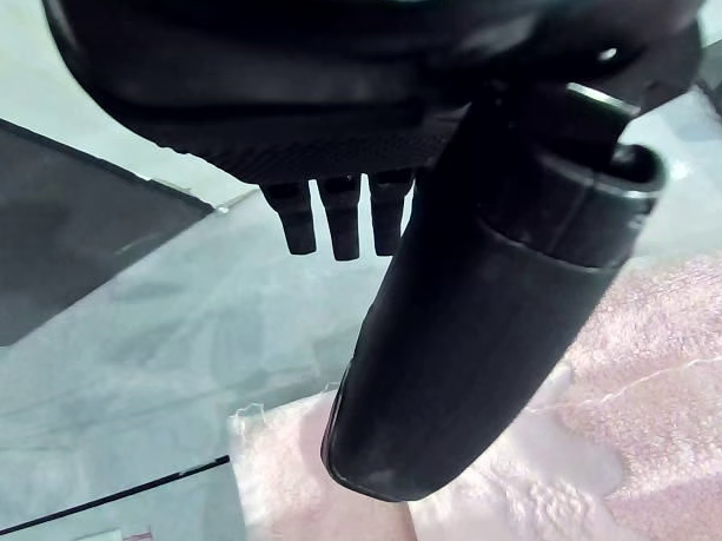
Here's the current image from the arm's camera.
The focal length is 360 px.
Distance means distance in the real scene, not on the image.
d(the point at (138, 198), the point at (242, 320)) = 13.2 cm
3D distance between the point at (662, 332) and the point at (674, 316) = 0.9 cm
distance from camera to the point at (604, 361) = 17.1 cm
